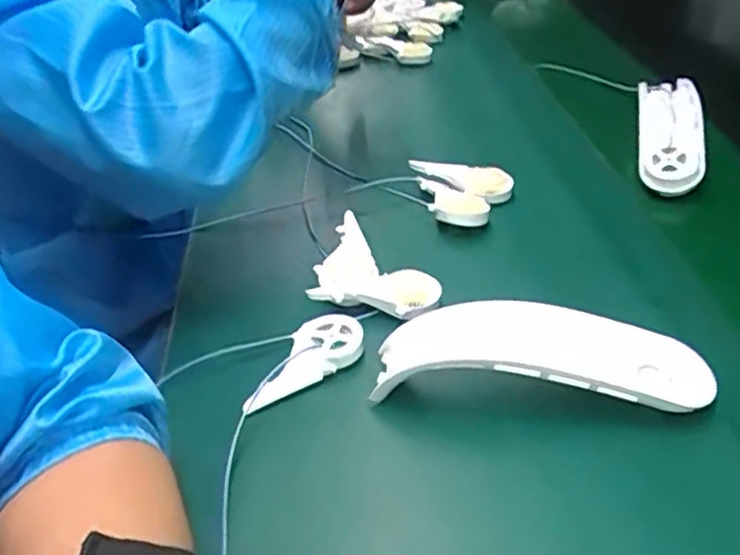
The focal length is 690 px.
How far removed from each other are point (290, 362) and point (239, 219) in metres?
0.198

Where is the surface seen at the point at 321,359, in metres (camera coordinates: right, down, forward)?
(-0.032, 0.054, 0.450)

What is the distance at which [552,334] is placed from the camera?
1.373 feet

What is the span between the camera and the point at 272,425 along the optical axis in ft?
1.381

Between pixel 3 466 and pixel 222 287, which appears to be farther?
pixel 222 287

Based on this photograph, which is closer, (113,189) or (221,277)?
(113,189)

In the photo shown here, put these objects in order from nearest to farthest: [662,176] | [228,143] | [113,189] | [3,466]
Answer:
[3,466], [228,143], [113,189], [662,176]

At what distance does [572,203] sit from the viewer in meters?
0.620

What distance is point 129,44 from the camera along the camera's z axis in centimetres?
45.4

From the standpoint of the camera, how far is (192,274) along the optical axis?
2.054ft

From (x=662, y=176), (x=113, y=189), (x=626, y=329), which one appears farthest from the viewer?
(x=662, y=176)

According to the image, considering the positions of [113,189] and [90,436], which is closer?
[90,436]

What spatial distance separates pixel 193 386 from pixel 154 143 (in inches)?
6.82

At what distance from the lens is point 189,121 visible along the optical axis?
1.439 ft

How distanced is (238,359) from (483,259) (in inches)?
8.37

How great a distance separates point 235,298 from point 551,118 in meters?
0.397

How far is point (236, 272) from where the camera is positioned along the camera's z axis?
0.614 metres

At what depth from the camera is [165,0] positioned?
685 mm

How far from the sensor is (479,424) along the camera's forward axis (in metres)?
0.410

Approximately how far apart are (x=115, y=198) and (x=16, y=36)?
0.126 meters

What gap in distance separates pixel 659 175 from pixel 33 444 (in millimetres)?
516

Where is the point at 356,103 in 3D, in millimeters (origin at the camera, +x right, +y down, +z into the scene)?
(-16, -204, 801)

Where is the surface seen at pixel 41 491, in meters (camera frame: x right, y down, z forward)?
(-0.136, 0.089, 0.284)
